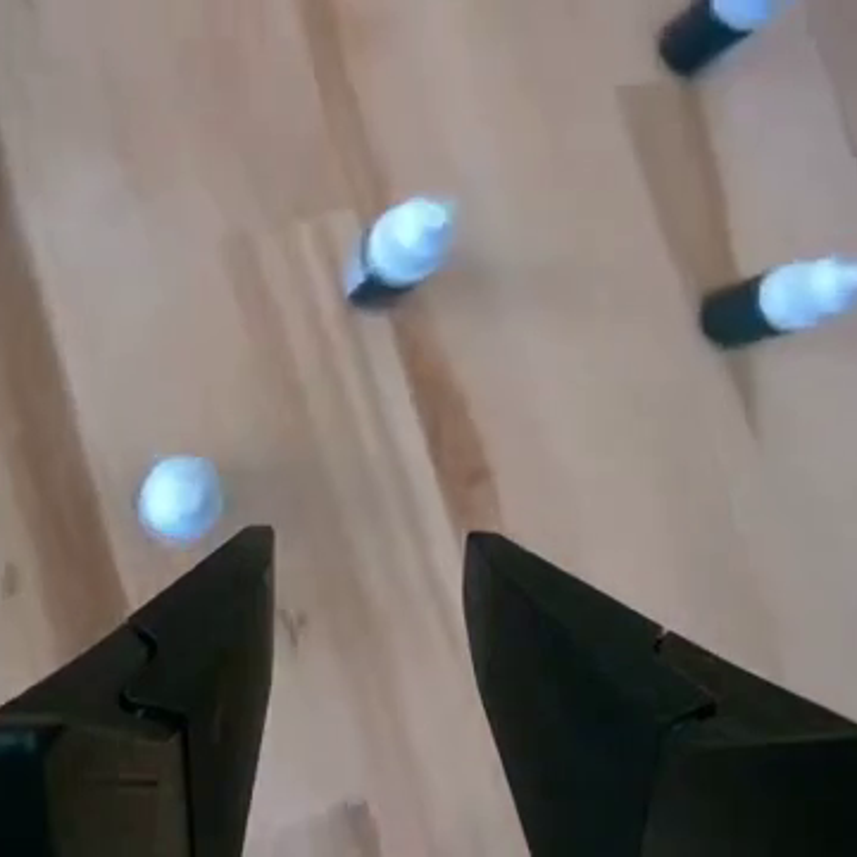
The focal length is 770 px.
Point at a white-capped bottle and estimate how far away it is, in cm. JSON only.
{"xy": [408, 241], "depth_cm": 17.4}
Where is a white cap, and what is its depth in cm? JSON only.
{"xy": [179, 503], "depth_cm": 15.8}
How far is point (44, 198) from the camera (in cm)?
19.8
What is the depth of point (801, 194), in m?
0.25
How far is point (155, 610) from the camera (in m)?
0.08
